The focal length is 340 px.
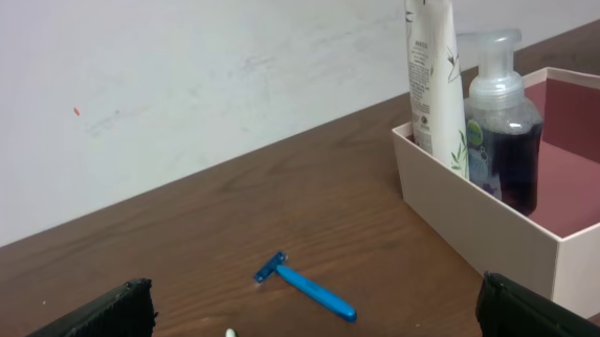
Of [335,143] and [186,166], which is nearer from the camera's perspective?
[335,143]

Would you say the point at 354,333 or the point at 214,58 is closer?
the point at 354,333

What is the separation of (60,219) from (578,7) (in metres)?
1.074

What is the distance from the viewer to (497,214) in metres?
0.217

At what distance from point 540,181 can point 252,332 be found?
0.321 m

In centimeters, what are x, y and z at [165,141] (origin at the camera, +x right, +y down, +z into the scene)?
(-22.8, -4.5, 58.5)

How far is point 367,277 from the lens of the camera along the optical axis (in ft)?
1.013

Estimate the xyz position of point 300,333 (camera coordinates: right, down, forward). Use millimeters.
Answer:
(0, 137, 280)

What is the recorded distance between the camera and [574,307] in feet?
0.681

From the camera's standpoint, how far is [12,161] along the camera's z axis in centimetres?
54.2

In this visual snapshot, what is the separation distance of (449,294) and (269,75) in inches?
17.24

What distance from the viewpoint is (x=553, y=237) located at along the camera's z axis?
178 millimetres

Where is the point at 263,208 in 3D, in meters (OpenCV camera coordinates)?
(-0.049, 0.054, 0.456)

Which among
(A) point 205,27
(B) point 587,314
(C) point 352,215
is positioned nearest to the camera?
(B) point 587,314

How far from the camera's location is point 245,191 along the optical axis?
512mm

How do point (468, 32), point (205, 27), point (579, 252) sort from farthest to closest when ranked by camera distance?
point (468, 32)
point (205, 27)
point (579, 252)

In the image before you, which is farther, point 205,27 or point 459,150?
point 205,27

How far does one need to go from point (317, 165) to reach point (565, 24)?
625 millimetres

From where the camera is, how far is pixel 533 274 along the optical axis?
0.205 m

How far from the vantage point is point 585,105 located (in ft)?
1.056

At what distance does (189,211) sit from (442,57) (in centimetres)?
39.8

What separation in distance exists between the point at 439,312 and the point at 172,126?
0.489 metres

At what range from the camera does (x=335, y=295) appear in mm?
289
